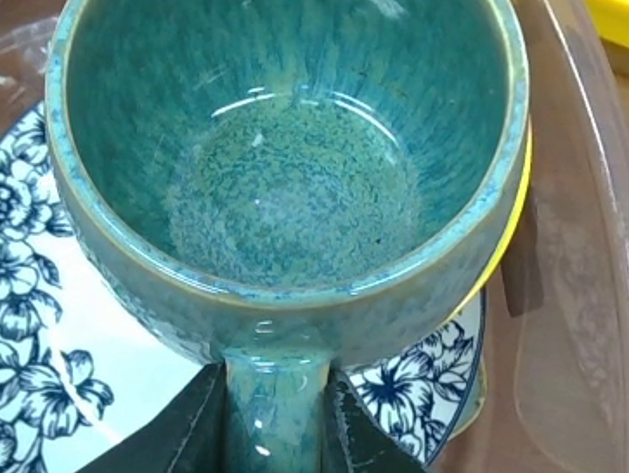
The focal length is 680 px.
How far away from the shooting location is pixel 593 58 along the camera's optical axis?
7.13 inches

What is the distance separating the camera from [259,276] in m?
0.166

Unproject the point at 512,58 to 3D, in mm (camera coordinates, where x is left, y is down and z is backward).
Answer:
(-37, -33, -128)

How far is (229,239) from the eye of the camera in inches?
6.66

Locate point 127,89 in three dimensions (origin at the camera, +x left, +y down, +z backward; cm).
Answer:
(4.2, -3.3, -15.3)

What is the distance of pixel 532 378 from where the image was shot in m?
0.320

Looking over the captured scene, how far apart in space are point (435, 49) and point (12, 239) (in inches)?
7.89

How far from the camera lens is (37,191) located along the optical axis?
11.14 inches

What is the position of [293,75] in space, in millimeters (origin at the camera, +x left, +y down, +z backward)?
(5, -41, -176)

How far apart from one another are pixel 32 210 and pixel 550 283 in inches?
8.12

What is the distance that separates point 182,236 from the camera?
16.5 centimetres

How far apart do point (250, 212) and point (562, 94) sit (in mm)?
90

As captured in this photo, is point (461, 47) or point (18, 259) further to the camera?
point (18, 259)

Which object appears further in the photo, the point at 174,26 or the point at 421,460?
the point at 421,460

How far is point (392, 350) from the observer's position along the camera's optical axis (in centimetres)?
14.0

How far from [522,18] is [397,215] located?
7.0 centimetres

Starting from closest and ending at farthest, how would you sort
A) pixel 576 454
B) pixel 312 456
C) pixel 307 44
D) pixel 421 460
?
1. pixel 312 456
2. pixel 307 44
3. pixel 421 460
4. pixel 576 454

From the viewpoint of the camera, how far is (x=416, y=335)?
13.9 cm

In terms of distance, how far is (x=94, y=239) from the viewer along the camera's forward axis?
0.397ft

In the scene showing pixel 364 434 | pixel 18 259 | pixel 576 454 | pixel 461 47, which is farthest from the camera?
pixel 576 454

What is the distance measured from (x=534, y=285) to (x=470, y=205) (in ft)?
0.430

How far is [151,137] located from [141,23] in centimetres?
2.7

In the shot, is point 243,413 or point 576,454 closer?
point 243,413
